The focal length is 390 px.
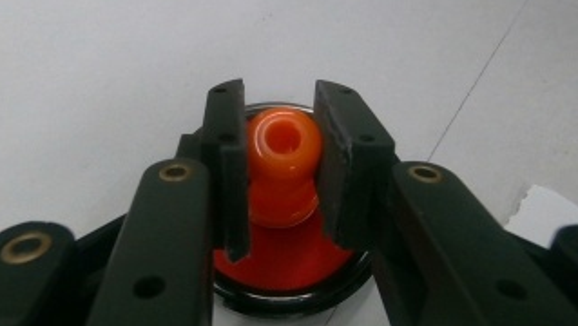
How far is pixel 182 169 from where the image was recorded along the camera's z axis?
7.3 centimetres

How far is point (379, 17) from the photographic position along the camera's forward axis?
0.17 m

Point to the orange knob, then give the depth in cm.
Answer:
(281, 154), 9.6 cm

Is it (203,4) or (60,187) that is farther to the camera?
(203,4)

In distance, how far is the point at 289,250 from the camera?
0.11 m

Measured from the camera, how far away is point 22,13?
0.543ft

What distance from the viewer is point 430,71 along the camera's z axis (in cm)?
16.0

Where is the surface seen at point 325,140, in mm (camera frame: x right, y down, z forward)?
(8, -5, 94)

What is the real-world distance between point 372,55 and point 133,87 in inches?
3.81

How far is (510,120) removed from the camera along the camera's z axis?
0.491ft

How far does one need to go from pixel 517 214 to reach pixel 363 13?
10.0cm

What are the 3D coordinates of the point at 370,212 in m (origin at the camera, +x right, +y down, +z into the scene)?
(0.017, 0.010, 0.083)

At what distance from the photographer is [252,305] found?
0.335 ft

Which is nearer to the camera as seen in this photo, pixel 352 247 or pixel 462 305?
pixel 462 305

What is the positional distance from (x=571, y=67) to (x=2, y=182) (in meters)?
0.22

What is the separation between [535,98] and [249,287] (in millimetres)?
128

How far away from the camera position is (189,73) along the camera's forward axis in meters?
0.15
